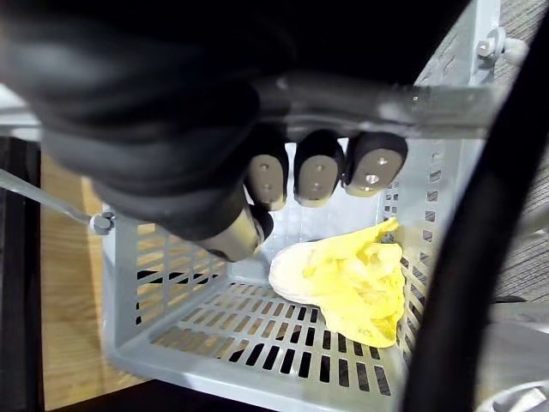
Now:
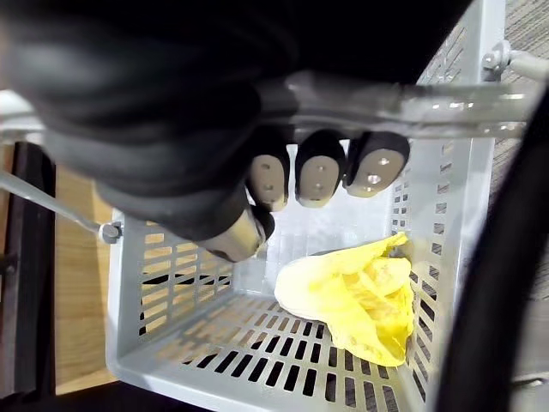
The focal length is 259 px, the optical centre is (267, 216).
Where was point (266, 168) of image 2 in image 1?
on the gripper
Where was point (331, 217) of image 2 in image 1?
[344, 203]
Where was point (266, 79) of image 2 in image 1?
on the gripper
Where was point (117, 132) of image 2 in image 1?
on the gripper
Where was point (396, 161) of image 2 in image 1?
on the gripper
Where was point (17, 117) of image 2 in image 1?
on the gripper
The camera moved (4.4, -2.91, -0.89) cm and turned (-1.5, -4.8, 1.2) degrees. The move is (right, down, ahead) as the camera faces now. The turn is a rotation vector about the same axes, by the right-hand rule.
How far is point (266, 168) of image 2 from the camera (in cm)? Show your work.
Same point in image 1: it moves with the camera, so can't triangulate
Estimated depth ≈ 8.9 cm
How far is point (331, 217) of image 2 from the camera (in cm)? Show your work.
Same point in image 1: (344, 203)
Lens distortion: small
Without the rotation = (344, 203) rotated by (1.5, 4.8, -1.2) degrees = (368, 194)
Shift in x = 368 − 331 = 37 px
Pixels from centre = 368 − 267 = 101 px
Depth = (focal length × move right − pixels from centre × move ahead) ÷ shift = (259 × 4.4 − 101 × (-0.89)) ÷ 37 = (1139.6 − (-89.89)) ÷ 37 = 1229.49 ÷ 37 = 33.2 cm
